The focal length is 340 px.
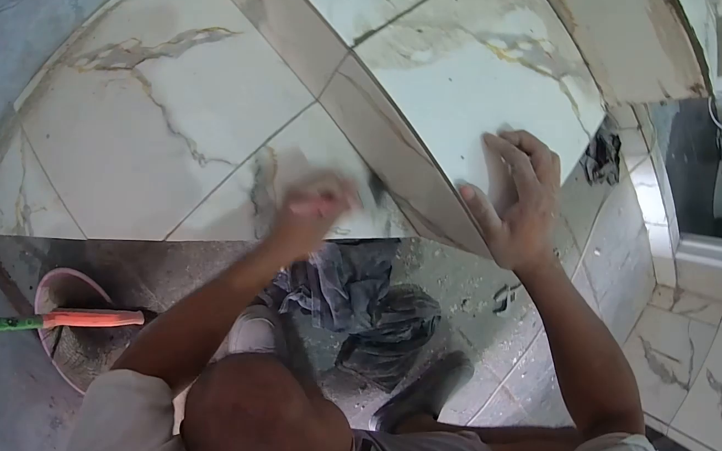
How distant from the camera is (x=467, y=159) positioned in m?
0.31

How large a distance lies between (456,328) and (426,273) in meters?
0.16

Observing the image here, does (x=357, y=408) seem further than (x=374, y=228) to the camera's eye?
Yes

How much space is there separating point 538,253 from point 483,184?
88 mm

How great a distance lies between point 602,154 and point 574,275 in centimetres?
34.7

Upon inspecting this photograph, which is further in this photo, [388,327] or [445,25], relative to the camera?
[388,327]

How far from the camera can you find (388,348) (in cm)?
62.8

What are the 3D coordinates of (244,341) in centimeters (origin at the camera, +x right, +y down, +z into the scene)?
(-20.0, 20.4, 54.4)

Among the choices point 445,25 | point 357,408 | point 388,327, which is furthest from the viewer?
point 357,408

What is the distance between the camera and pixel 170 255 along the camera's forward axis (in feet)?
1.76

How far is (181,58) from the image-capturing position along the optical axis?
394mm

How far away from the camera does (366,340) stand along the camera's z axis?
0.60 metres

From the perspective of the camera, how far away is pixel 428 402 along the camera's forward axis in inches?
25.51

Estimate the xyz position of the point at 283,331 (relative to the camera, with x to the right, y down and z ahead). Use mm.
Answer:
(-138, 192, 582)

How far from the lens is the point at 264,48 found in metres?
0.42

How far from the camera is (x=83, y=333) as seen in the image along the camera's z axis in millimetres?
472

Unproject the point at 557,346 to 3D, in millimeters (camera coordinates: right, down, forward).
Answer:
(215, 133, 308)

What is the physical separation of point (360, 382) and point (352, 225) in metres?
0.38

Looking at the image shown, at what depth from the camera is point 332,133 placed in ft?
1.52

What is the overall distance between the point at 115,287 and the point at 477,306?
2.464ft

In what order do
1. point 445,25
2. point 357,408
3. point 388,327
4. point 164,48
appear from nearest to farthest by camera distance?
point 445,25, point 164,48, point 388,327, point 357,408

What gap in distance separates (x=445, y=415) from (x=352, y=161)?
68.1 cm

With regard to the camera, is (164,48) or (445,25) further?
(164,48)
